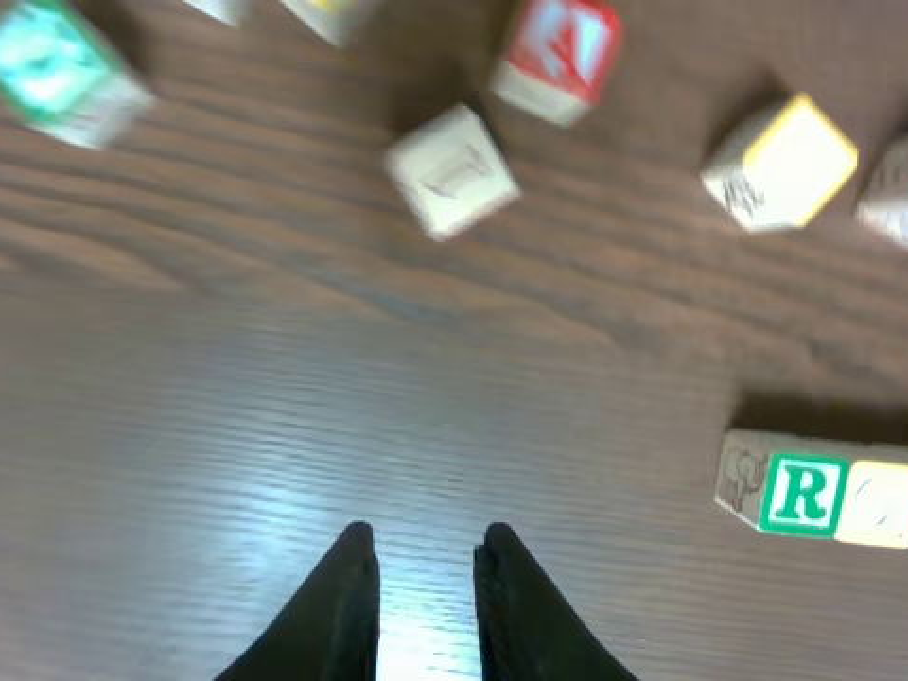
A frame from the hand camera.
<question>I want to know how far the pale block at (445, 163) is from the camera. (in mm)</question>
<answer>I'd estimate 194 mm.</answer>
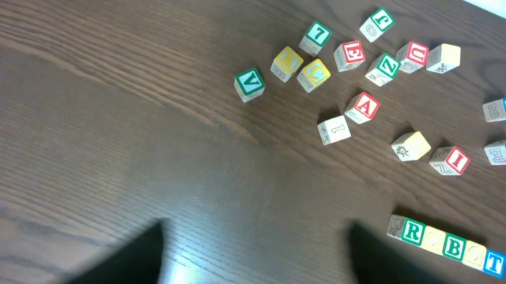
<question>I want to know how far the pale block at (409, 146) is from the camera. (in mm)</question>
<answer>I'd estimate 345 mm.</answer>
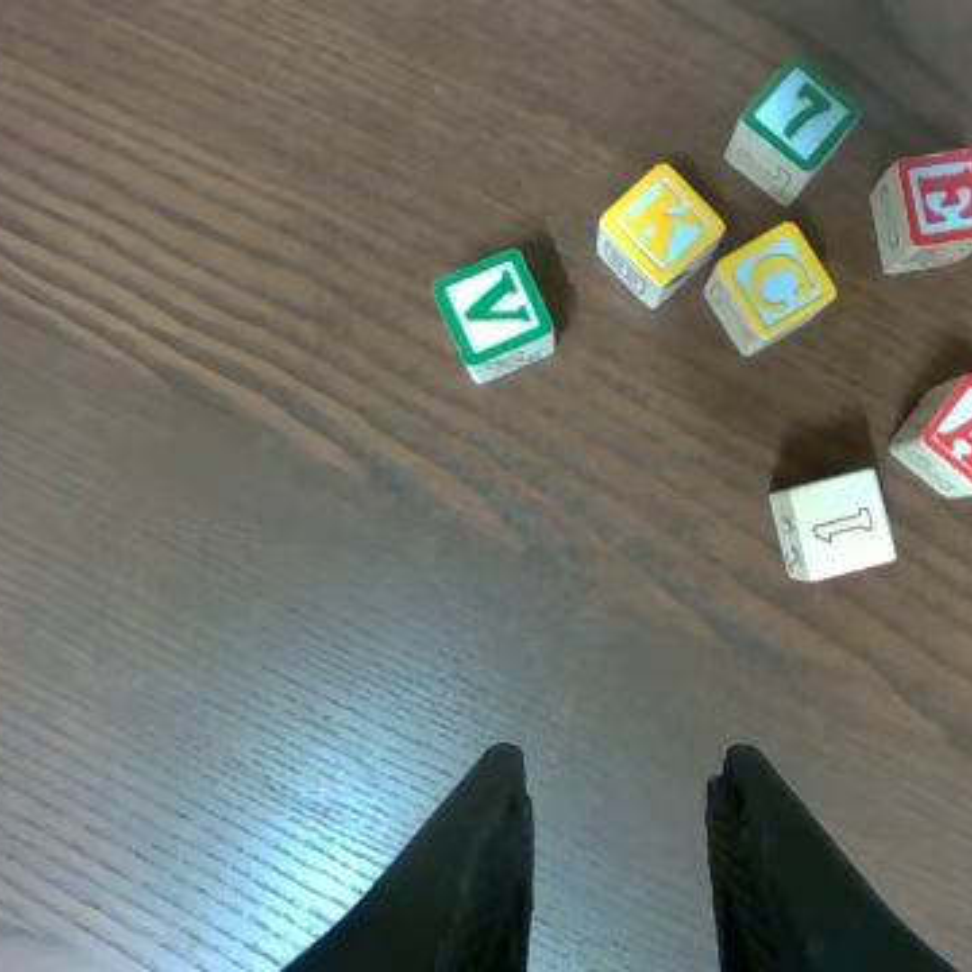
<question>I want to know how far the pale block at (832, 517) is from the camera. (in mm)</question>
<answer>I'd estimate 277 mm.</answer>
